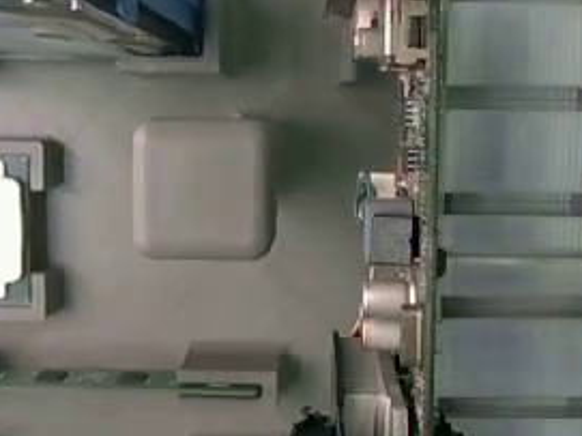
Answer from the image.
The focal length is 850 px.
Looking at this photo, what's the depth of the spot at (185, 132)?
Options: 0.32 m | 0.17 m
0.17 m
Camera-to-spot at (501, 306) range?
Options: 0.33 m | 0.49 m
0.33 m
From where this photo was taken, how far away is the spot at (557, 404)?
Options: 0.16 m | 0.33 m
0.33 m
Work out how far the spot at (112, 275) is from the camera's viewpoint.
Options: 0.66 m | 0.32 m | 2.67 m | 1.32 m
0.32 m
